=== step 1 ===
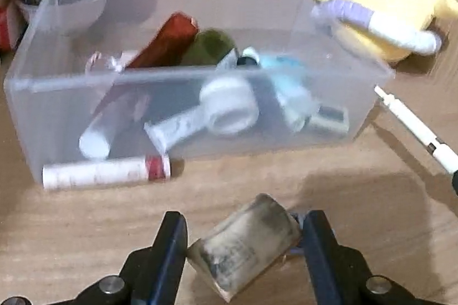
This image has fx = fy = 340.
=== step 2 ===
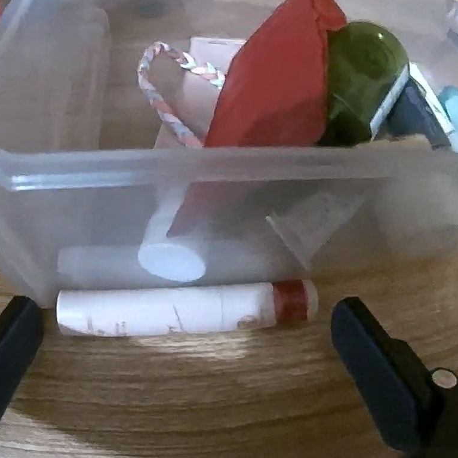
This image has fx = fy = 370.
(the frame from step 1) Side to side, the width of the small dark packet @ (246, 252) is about 24 mm.
